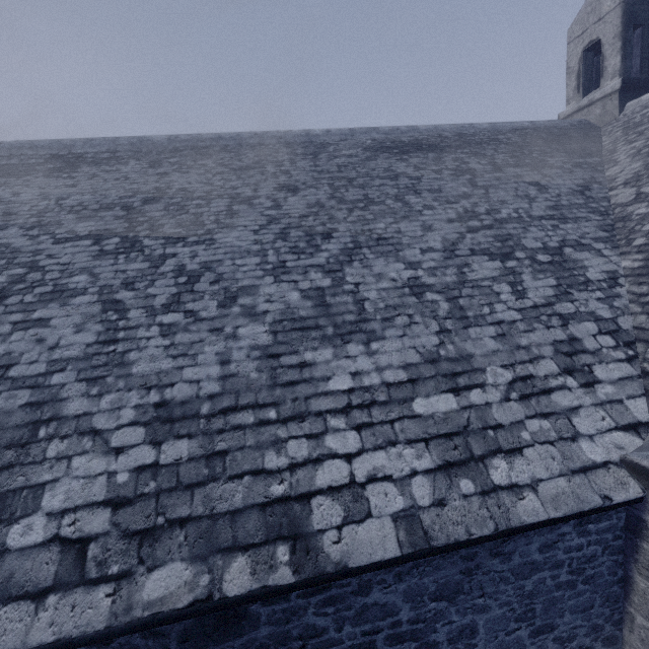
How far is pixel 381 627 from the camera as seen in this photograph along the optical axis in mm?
3256

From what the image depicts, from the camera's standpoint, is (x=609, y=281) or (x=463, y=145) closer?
(x=609, y=281)

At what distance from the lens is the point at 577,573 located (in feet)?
11.9

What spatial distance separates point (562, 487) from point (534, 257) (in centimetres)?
386

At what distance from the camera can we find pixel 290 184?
22.7 feet

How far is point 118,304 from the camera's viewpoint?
4566 mm

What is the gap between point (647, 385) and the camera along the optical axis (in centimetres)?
412

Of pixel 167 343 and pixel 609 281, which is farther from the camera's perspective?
pixel 609 281

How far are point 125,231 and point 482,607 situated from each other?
731 cm

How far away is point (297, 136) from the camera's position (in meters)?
8.38

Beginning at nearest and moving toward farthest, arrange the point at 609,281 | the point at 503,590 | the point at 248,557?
the point at 248,557
the point at 503,590
the point at 609,281

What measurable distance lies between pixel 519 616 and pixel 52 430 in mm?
5461

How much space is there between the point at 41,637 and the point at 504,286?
254 inches

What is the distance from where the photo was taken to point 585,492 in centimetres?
333

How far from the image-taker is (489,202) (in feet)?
21.9

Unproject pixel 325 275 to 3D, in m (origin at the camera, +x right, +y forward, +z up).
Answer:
(0.01, 5.12, 0.78)

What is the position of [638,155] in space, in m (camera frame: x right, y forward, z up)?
(6.92, 7.16, 3.72)

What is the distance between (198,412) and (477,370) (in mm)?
3459

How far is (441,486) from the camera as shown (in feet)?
10.9

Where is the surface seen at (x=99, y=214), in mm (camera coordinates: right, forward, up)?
(-4177, 6035, 2046)

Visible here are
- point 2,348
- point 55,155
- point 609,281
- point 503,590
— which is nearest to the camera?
point 503,590

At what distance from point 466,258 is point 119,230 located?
6.07m

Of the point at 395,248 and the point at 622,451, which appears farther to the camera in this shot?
the point at 395,248
